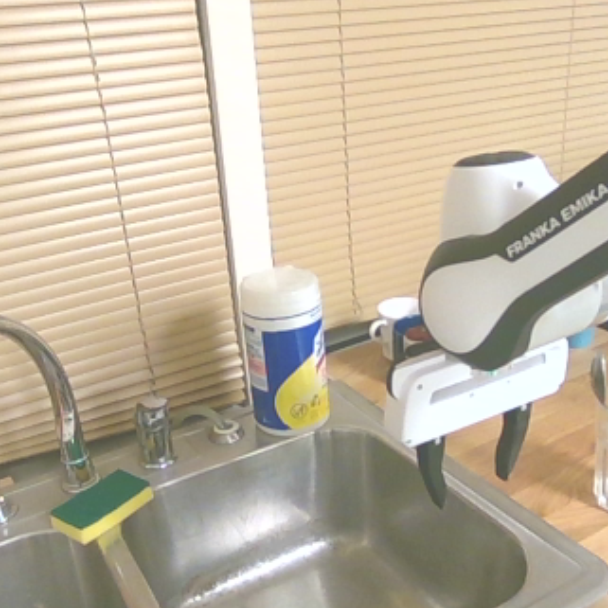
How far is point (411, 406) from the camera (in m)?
0.68
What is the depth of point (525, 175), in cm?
60.4
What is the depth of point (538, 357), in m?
0.73
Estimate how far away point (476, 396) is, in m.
0.71
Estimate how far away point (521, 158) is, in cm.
61.5
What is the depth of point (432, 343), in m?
0.68
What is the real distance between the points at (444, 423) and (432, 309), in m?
0.18
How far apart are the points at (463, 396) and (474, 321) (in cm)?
19.3
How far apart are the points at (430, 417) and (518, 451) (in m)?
0.14
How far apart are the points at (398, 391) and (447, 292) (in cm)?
16.7
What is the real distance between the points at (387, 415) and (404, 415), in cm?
2.8
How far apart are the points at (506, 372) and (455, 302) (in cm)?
21.7
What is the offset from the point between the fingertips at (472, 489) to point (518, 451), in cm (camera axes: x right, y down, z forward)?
4.6, -4.1, -0.7
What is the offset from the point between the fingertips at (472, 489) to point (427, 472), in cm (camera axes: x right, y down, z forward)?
-5.3, -2.4, -3.3
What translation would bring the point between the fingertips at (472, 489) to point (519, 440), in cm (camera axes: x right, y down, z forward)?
4.6, -5.3, -1.2
